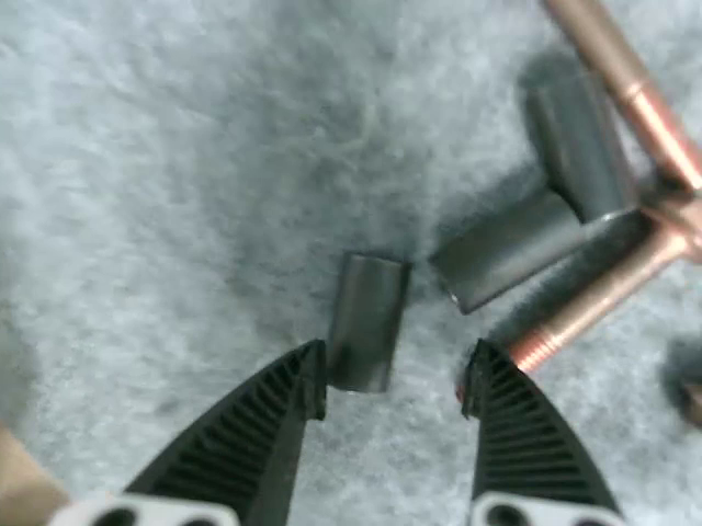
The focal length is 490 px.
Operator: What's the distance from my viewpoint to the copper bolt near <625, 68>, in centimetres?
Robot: 12 centimetres
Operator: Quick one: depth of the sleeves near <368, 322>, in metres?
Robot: 0.12 metres
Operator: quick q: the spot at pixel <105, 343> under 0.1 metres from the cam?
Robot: no
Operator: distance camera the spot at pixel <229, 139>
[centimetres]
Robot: 14 centimetres
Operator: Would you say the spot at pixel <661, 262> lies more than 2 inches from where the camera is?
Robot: yes
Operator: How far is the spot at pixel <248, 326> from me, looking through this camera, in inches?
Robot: 5 inches
